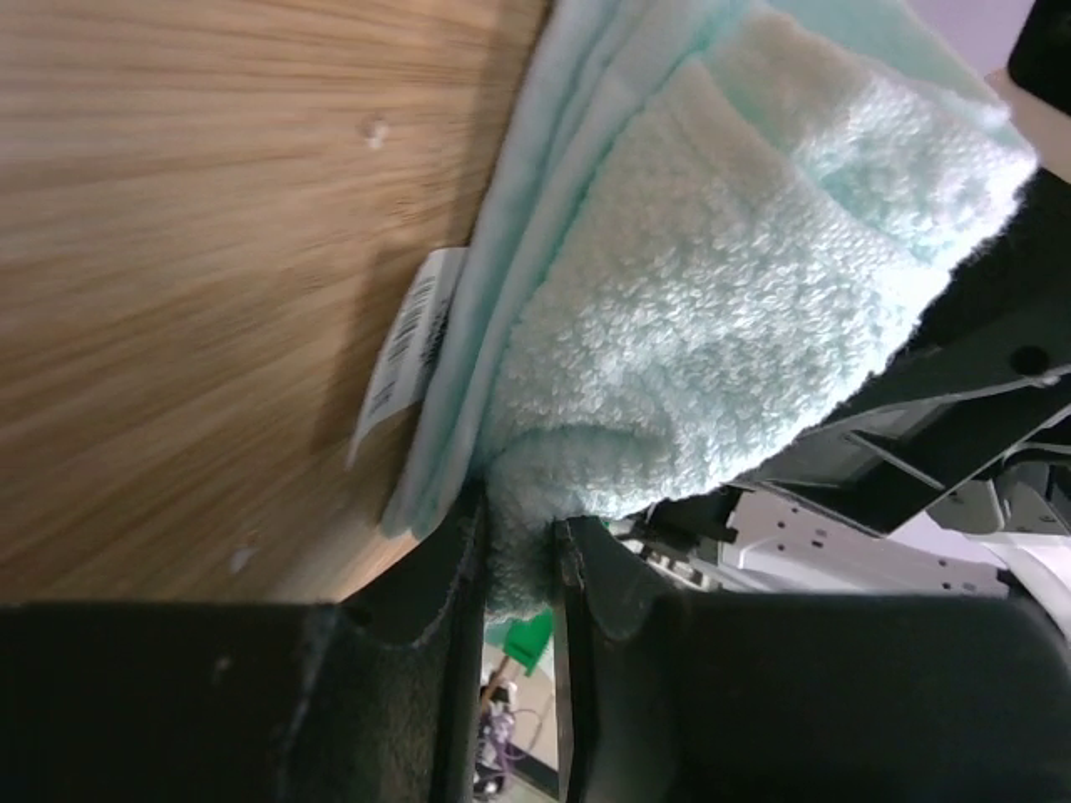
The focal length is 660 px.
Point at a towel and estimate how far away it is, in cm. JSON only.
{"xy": [760, 183], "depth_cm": 10.0}
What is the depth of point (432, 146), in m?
0.08
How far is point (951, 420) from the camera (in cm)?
18.3
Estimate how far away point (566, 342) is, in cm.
11.4
